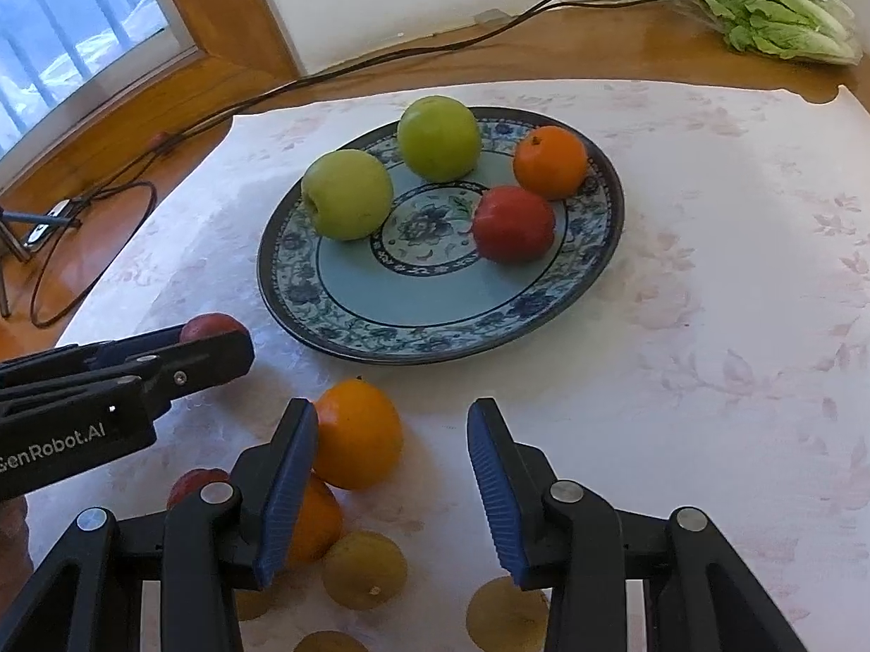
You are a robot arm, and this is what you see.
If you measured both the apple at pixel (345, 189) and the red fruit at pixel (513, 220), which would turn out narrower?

red fruit

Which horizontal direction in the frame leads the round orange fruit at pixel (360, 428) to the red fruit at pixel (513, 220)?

right

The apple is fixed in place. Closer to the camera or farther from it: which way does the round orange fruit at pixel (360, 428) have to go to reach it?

farther

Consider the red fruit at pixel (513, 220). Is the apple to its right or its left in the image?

left

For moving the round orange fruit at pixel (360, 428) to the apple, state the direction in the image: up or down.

up

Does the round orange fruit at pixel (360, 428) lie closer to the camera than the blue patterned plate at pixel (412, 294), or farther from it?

closer

